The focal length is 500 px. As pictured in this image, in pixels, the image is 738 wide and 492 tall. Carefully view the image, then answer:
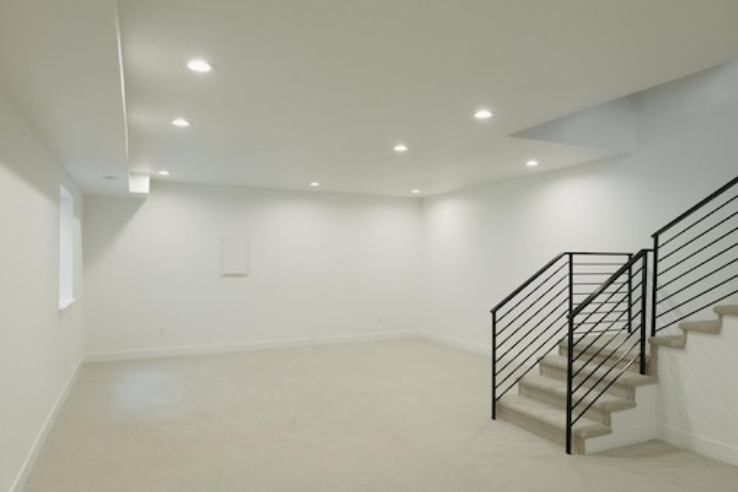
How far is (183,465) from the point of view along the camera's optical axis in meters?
3.66

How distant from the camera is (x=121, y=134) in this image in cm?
403

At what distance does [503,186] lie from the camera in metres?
7.24

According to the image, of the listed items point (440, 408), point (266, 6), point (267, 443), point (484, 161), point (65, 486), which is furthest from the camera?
point (484, 161)

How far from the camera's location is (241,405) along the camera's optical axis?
16.8 feet

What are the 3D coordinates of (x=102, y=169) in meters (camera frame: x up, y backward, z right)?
(0.79, -5.43, -2.74)

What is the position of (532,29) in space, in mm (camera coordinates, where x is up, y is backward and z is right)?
(1108, -2559, 844)

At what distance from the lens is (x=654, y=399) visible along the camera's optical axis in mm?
3901

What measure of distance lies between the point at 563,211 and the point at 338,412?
12.1 ft

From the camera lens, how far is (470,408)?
482 cm

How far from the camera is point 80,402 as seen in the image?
210 inches

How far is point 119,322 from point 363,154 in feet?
14.9

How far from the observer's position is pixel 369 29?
2589 mm

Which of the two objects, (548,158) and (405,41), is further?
(548,158)

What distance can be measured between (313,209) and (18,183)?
5390 mm

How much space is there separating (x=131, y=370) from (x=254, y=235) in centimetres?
265

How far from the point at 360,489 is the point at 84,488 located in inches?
69.9

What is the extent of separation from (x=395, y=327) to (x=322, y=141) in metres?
5.00

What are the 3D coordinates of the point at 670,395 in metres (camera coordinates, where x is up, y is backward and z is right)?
(-1.19, -3.82, 2.40)

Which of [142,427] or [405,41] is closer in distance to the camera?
[405,41]

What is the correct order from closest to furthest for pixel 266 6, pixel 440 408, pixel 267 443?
pixel 266 6 < pixel 267 443 < pixel 440 408

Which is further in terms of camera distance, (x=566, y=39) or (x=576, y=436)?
(x=576, y=436)

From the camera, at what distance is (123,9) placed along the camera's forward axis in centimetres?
242
